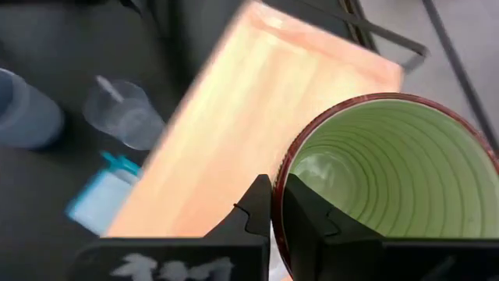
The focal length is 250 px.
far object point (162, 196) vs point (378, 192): point (162, 196)
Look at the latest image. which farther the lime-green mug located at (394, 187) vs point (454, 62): point (454, 62)
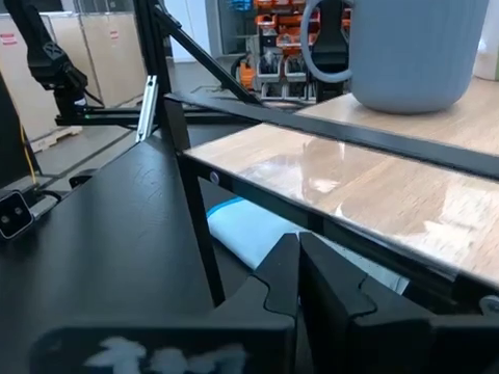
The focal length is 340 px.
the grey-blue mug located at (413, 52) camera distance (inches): 8
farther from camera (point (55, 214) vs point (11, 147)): point (11, 147)
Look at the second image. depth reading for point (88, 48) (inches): 130
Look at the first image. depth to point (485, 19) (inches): 66
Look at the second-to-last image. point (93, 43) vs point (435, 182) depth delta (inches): 12
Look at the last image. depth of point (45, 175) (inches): 102
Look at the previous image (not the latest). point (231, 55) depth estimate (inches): 11
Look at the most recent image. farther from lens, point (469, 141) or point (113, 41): point (113, 41)
